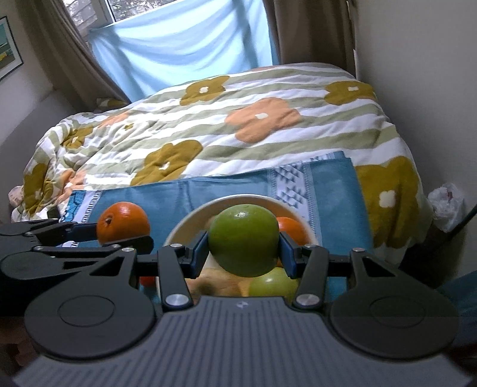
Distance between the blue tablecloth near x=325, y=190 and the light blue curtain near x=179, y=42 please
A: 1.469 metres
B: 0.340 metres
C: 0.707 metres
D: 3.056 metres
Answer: A: 1.469 metres
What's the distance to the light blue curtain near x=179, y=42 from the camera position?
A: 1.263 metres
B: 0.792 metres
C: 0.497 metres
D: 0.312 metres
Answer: A: 1.263 metres
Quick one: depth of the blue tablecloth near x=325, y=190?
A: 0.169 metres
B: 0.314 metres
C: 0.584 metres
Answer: B: 0.314 metres
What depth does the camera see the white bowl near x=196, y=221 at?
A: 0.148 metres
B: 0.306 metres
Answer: B: 0.306 metres
